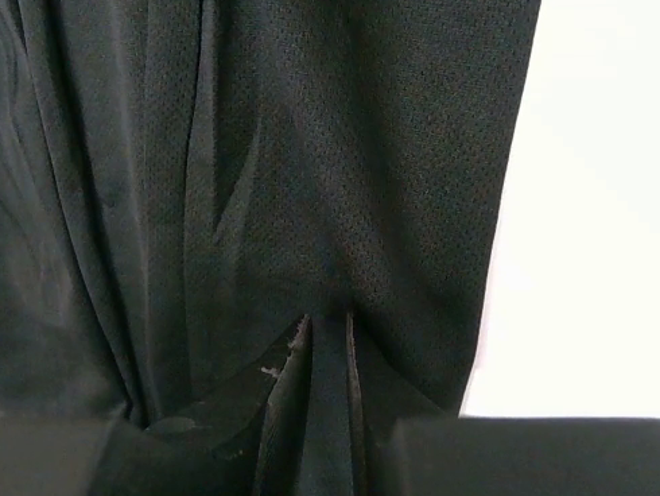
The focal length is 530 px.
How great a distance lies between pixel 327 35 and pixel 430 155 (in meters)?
0.036

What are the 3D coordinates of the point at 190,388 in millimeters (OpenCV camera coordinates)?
(-52, 52, 197)

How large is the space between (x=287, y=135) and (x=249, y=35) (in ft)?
0.084

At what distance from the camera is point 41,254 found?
0.681 ft

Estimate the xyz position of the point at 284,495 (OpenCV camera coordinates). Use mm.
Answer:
(-8, 45, 96)

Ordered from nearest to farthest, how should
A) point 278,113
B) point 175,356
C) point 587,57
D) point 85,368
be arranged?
1. point 587,57
2. point 278,113
3. point 175,356
4. point 85,368

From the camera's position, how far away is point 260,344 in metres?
0.171

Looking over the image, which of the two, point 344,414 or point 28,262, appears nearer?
point 344,414

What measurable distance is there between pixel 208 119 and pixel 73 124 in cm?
6.0

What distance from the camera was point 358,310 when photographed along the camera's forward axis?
14.5cm

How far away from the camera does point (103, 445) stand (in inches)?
1.38

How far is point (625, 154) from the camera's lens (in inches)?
4.18

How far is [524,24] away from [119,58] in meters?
0.110

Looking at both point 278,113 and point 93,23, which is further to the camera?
point 93,23

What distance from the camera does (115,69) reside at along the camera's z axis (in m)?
0.158

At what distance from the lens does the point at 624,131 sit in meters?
0.105

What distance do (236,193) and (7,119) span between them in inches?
3.86

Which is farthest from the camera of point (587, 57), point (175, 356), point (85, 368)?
point (85, 368)

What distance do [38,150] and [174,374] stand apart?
0.090 m

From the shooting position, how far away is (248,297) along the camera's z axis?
16.2 cm

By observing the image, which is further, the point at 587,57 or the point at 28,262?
the point at 28,262

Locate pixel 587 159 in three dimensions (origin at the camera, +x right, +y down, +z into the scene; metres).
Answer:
(0.054, -0.019, 0.110)

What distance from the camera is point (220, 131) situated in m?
0.142
